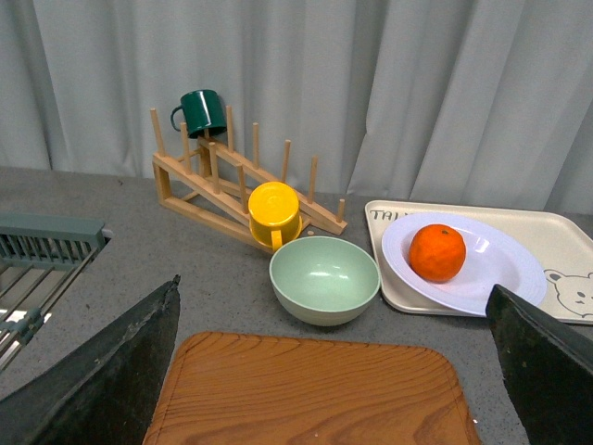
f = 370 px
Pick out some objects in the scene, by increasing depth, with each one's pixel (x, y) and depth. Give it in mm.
1. brown wooden board: [219, 387]; 368 mm
2. yellow mug: [275, 221]; 479 mm
3. orange fruit: [437, 252]; 497 mm
4. green bowl: [326, 281]; 510 mm
5. white plate: [494, 257]; 583 mm
6. gray metal rack: [41, 256]; 618 mm
7. cream tray: [564, 252]; 627 mm
8. dark green mug: [202, 109]; 641 mm
9. wooden rack: [197, 167]; 710 mm

